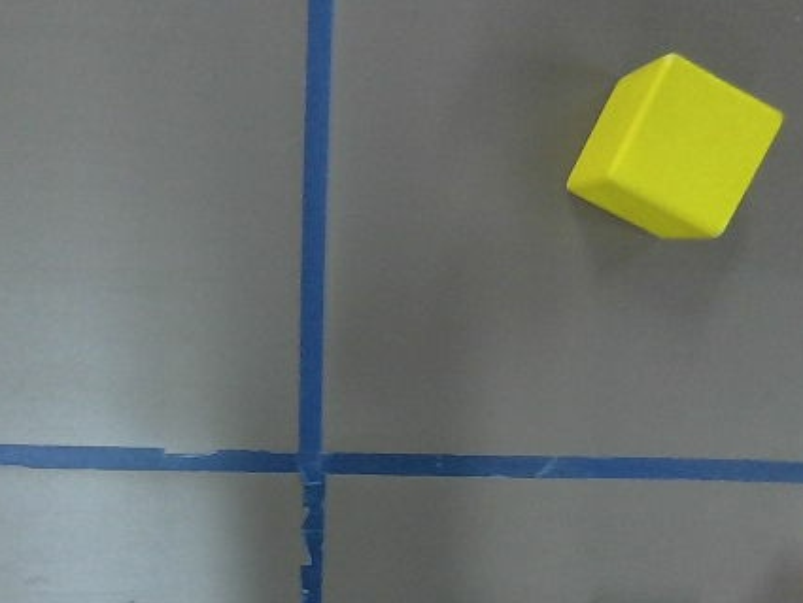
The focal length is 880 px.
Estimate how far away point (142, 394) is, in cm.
37.1
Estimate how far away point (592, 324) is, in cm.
37.7
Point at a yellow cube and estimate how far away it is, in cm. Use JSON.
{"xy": [679, 142], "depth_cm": 31.6}
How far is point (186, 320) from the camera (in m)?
0.366
